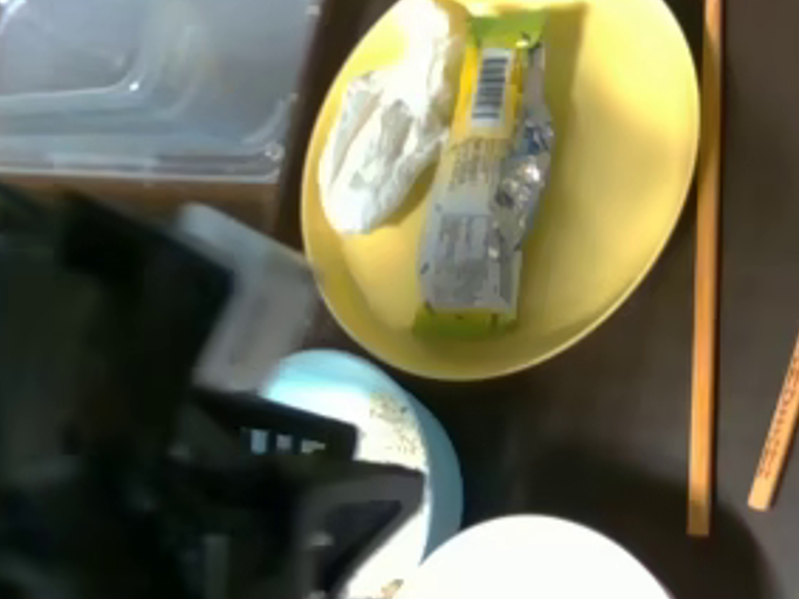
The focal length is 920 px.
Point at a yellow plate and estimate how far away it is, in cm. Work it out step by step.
Position in the image: (619, 55)
Opposite edges: (339, 322), (660, 1)
Span in pixels = √((660 - 339)² + (322 - 1)²) = 454 px
Real span ≈ 18.5 cm
Depth = focal length × real span / span in pixels = 920 × 18.5 / 454 = 37.5 cm
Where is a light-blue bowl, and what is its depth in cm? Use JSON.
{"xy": [323, 382], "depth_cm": 40.0}
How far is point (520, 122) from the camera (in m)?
0.36
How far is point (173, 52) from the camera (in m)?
0.39
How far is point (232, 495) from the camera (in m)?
0.24
